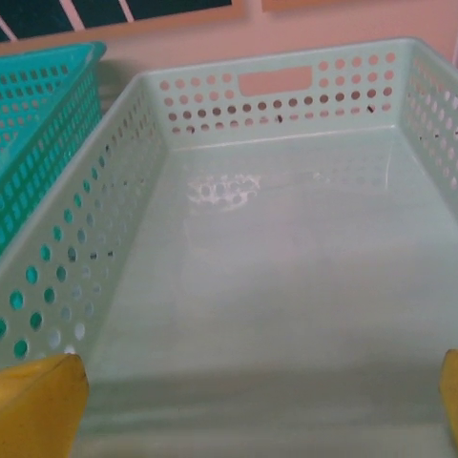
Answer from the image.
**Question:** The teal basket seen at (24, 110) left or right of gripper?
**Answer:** left

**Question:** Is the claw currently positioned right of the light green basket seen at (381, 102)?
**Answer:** no

